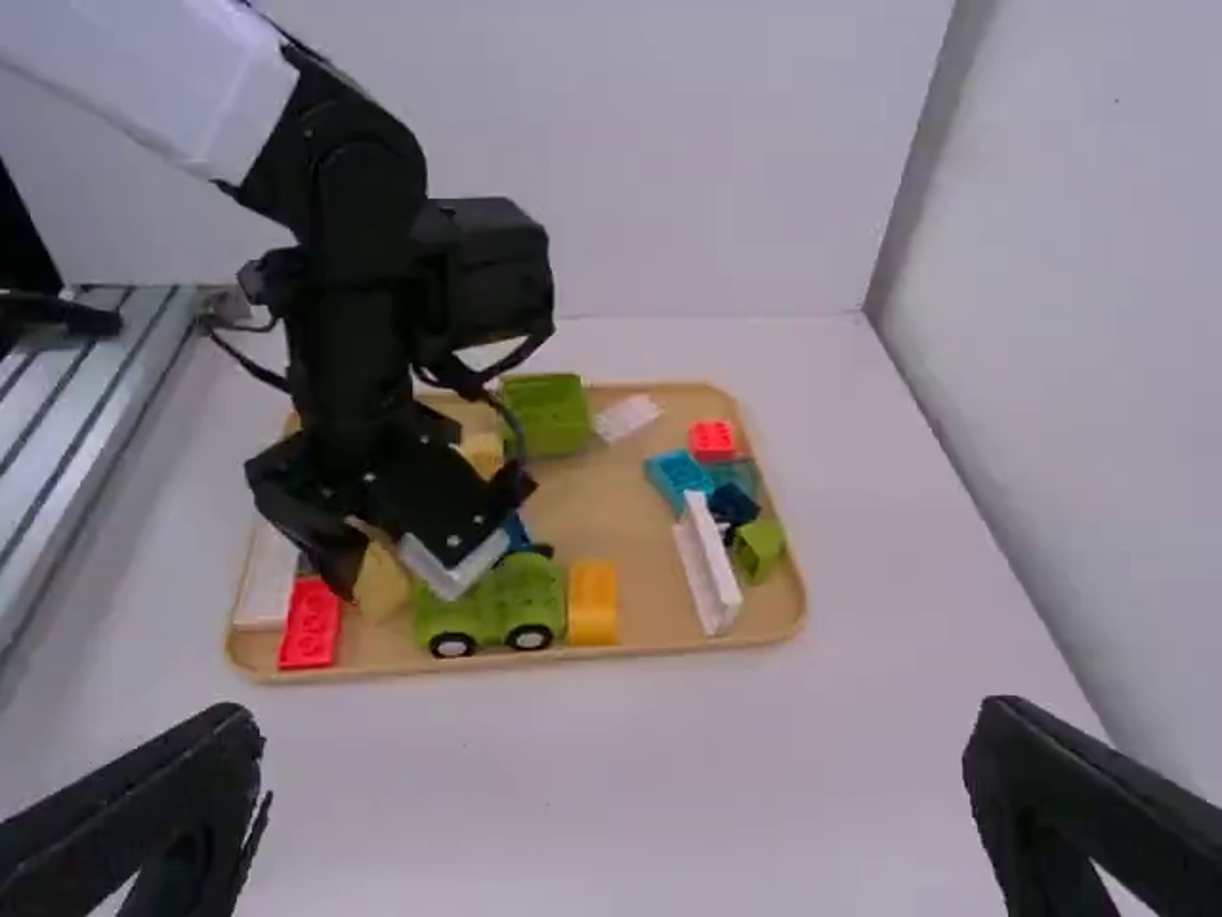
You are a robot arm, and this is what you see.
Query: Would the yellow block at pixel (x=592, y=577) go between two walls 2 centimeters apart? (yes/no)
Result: no
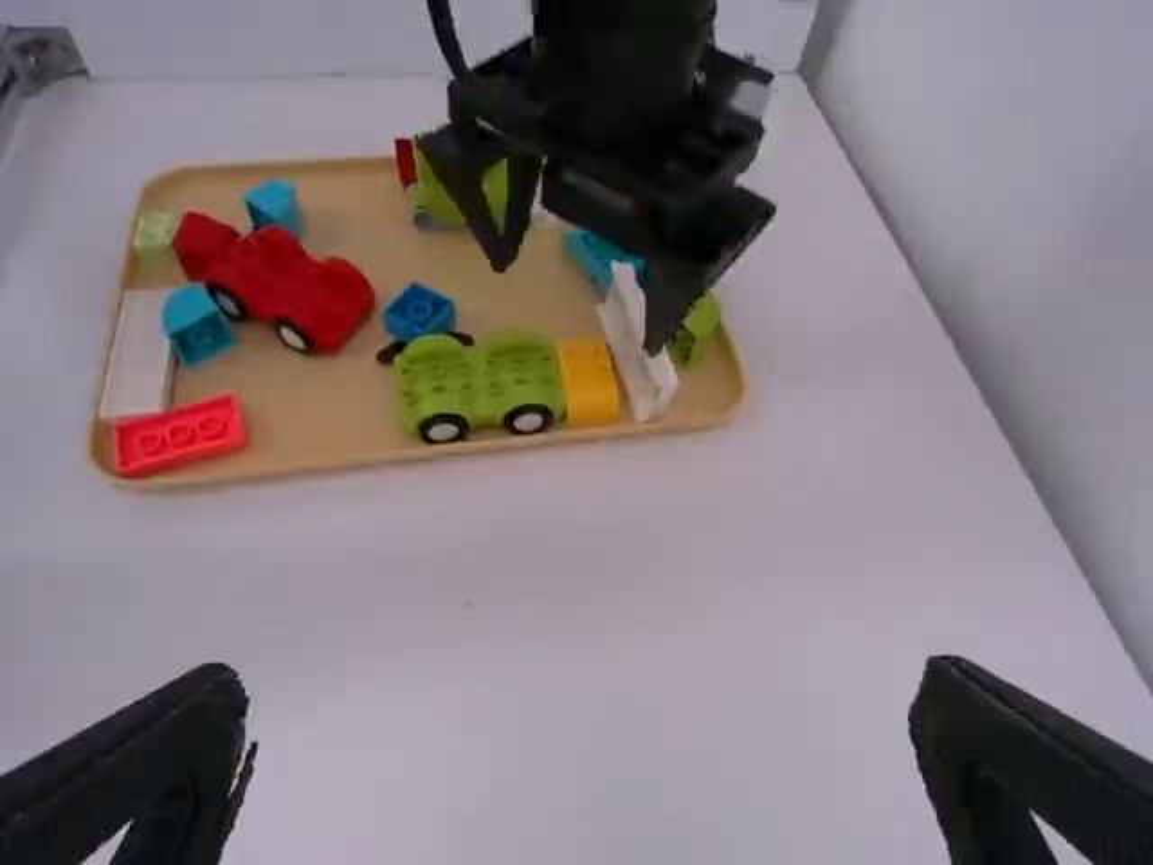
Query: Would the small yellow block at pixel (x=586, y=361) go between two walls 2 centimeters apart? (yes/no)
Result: no
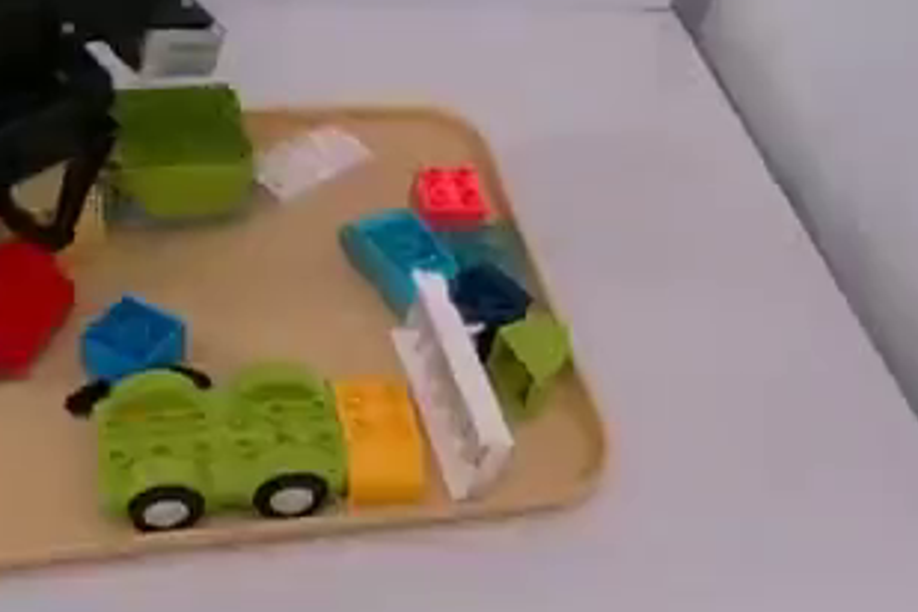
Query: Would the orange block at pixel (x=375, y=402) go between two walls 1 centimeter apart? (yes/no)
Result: no
